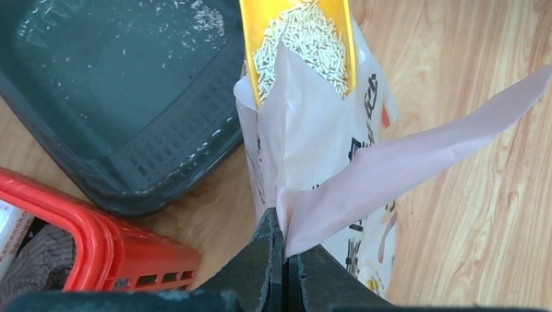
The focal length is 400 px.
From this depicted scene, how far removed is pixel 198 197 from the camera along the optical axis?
43.6 cm

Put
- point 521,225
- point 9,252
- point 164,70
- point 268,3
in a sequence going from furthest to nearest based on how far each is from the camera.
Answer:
1. point 164,70
2. point 521,225
3. point 9,252
4. point 268,3

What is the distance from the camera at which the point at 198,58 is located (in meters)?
0.466

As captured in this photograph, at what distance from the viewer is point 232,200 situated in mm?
429

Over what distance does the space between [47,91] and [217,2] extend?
23.2 cm

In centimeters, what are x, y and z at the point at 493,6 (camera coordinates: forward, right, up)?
(41.9, 23.1, 15.9)

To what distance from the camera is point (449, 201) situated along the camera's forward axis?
38.7 centimetres

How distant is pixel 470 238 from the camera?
37.6 cm

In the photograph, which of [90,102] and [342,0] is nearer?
[342,0]

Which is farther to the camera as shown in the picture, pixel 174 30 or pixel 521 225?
pixel 174 30

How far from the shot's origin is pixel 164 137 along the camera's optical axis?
37.8 centimetres

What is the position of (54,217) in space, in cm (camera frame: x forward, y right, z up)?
(19.2, -10.6, -2.9)

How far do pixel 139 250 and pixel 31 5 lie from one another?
41.7 centimetres

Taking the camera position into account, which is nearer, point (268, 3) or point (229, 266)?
point (229, 266)

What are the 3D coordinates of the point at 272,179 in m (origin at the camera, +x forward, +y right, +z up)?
(0.146, -0.001, -0.009)

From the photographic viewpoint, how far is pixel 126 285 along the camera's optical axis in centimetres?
24.9

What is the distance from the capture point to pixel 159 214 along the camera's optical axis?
440mm

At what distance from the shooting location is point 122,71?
1.580ft

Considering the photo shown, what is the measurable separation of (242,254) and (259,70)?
0.125 metres

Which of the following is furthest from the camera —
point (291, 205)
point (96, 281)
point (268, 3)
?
point (268, 3)

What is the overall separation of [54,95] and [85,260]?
0.372 metres

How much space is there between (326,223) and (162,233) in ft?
1.180

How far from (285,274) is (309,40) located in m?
0.152
